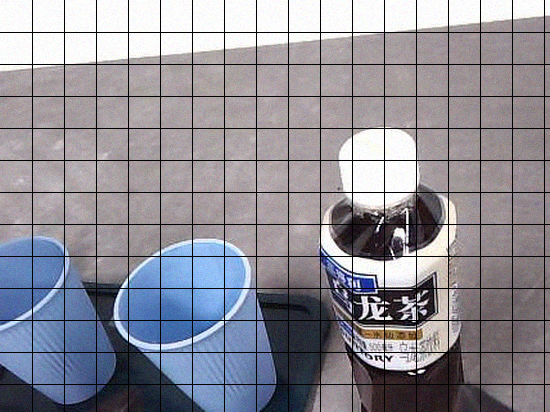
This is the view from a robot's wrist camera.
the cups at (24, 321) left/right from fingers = Left: 16 centimetres.
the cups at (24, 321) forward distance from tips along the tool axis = 21 centimetres.
